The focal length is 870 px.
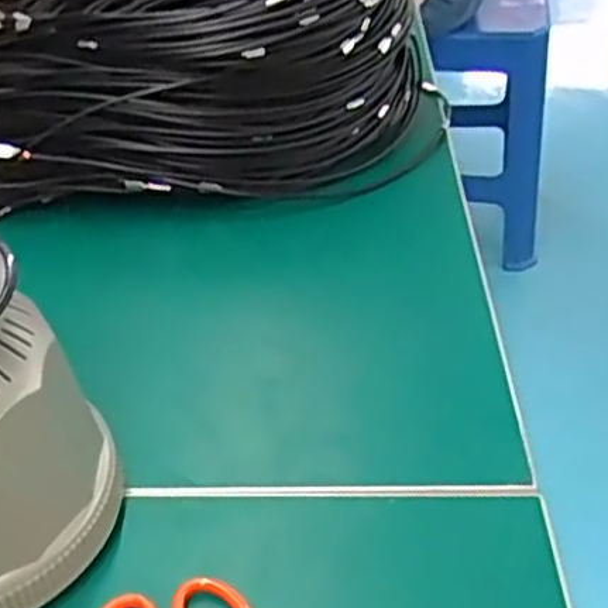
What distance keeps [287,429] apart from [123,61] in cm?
33.2

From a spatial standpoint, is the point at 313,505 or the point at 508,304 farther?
the point at 508,304

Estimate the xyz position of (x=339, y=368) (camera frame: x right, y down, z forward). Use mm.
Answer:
(22, 42, 559)

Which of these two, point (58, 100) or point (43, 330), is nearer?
point (43, 330)

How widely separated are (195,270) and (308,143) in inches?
5.84

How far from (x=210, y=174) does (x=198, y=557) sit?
0.34 meters

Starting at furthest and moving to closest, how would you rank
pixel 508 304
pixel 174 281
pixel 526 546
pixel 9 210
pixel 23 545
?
pixel 508 304
pixel 9 210
pixel 174 281
pixel 526 546
pixel 23 545

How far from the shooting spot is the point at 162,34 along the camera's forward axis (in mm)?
658

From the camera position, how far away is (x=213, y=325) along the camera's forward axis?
569mm

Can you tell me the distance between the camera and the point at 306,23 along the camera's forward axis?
65.8cm

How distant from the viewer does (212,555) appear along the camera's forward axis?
408mm

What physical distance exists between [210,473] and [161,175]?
29.2 centimetres

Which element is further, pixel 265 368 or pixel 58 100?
pixel 58 100

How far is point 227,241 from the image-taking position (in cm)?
63.5

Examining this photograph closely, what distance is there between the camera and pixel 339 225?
0.67 metres

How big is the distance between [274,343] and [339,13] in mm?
265

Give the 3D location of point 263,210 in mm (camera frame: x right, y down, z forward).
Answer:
(-32, -69, 664)

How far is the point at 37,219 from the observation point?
665 mm

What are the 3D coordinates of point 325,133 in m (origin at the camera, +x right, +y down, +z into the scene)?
(0.015, -0.132, 0.698)

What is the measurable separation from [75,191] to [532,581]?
0.45m

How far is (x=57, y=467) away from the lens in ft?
1.29

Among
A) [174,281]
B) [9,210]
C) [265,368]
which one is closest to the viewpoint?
[265,368]

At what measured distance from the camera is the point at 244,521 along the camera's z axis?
427 millimetres
